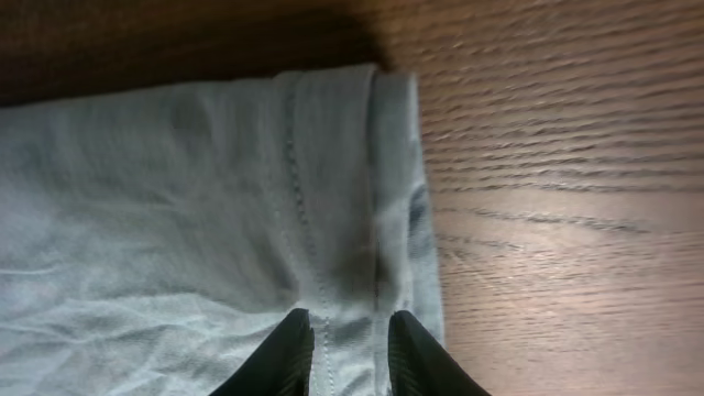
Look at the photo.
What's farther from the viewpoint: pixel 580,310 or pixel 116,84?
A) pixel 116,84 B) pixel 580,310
B) pixel 580,310

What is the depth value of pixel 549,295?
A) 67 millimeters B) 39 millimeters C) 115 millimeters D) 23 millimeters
C) 115 millimeters

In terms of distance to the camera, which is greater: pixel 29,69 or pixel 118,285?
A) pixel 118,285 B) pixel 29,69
A) pixel 118,285

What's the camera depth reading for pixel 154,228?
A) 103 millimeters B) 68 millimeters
A) 103 millimeters

